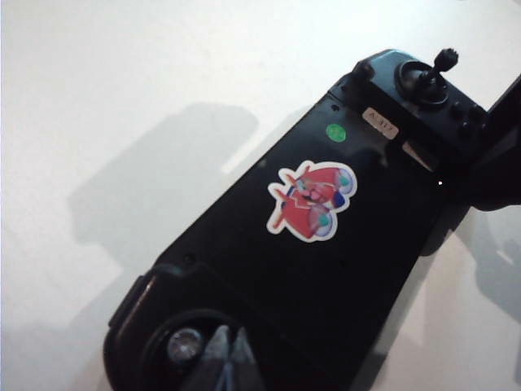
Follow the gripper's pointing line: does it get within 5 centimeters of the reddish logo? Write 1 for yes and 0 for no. 1
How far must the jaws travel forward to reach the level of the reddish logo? approximately 7.7 centimeters
